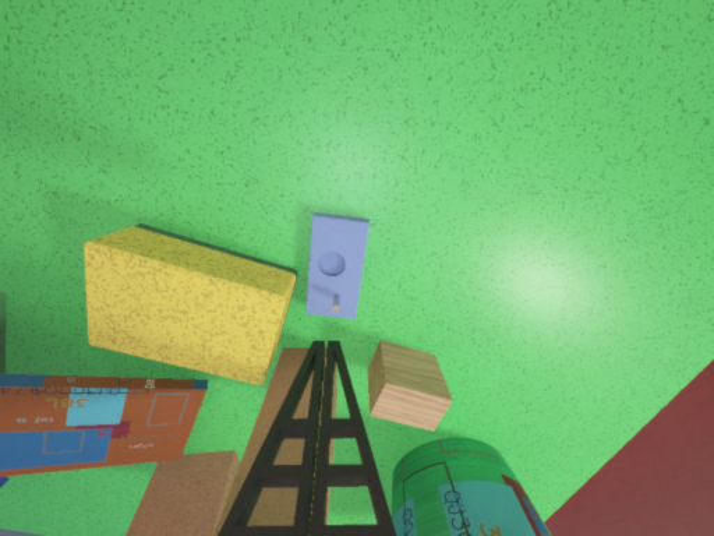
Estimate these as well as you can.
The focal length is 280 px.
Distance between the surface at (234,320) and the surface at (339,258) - 71 mm
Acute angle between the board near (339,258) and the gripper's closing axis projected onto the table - 83 degrees
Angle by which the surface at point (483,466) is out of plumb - 7 degrees
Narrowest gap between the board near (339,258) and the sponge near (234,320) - 8 mm
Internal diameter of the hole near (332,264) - 17 mm
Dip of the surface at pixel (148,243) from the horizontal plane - 90 degrees
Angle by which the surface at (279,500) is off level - 90 degrees
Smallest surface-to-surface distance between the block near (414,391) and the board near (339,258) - 31 mm
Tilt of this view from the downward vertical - 23 degrees
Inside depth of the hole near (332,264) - 4 mm
